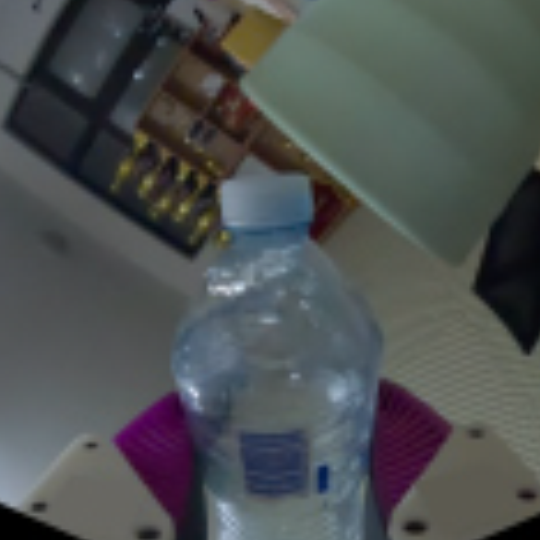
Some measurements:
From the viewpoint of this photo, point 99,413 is 2.5 metres away.
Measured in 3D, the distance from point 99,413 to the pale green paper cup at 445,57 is 2.9 metres.
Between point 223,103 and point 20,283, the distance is 2.1 metres.
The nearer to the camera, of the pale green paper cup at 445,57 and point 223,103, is the pale green paper cup at 445,57.
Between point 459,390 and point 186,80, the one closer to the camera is point 459,390.
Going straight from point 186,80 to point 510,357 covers 2.8 metres.
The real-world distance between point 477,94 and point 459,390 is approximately 1.7 metres.
